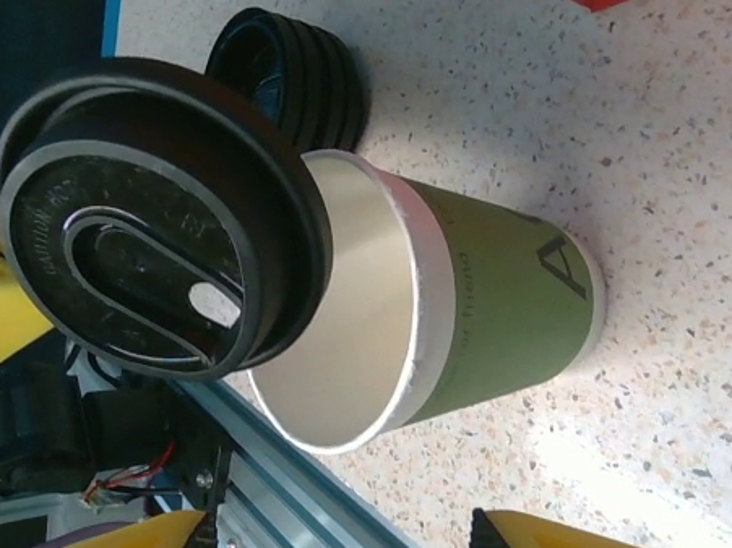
### Do you agree or disagree: the gripper isn't to the right of the small paper cup at (x=495, y=305) in the wrist camera image. Return JSON.
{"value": "agree"}

### Which direction, right or left in the image, do you nudge the round plastic lid at (x=161, y=218) to move it farther from the small paper cup at (x=495, y=305)? Return JSON.
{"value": "left"}

### If the photo is revealed on screen with a downward wipe, which of the small paper cup at (x=495, y=305) or the round plastic lid at (x=161, y=218) shows up first? Return JSON.
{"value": "the round plastic lid"}

### Which way, right or left, should the robot turn its wrist to bring the round plastic lid at (x=161, y=218) to the middle of the picture? Return JSON.
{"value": "left"}

